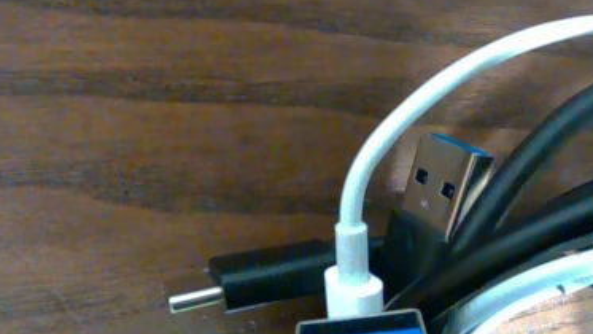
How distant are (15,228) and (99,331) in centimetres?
2.1

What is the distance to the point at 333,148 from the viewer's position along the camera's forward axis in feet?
0.282

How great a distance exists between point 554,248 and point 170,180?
58mm

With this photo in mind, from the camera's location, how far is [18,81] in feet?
0.249

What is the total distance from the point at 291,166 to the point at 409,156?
0.020 meters

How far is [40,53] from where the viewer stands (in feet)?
0.248

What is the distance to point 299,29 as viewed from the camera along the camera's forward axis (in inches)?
3.16

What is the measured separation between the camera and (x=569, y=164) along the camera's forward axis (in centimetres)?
9.3

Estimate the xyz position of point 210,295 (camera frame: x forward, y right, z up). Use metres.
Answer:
(0.086, -0.014, -0.021)

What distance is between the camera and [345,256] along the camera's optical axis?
77mm

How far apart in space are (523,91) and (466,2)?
2.0 centimetres

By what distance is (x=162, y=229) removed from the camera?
0.277 ft

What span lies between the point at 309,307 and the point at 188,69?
45mm

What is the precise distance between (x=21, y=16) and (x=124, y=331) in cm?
4.9

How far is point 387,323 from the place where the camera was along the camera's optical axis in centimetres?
6.4

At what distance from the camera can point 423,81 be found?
0.281ft

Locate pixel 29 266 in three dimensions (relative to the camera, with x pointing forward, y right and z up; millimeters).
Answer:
(82, -39, -15)

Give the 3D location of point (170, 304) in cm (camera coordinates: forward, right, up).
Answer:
(8.7, -2.0, -2.2)
